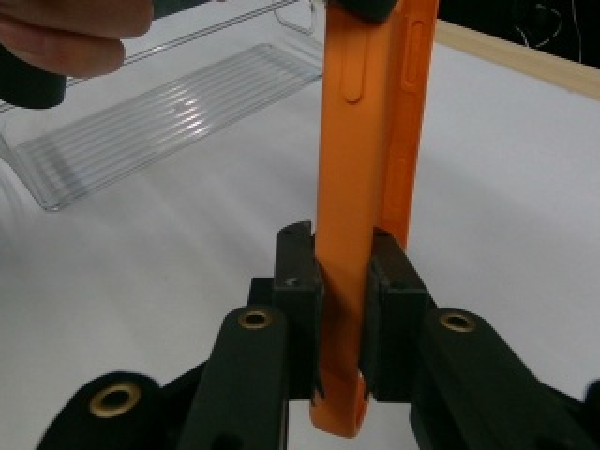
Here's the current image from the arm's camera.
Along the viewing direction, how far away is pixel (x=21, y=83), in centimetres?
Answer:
approx. 14.3 cm
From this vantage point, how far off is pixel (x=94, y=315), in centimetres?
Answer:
approx. 20.3 cm
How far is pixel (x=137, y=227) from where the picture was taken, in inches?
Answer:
approx. 9.5 in
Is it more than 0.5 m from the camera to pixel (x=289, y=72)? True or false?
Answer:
false
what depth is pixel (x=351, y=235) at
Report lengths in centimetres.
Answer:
approx. 8.2 cm
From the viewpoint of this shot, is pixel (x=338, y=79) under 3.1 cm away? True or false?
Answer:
false
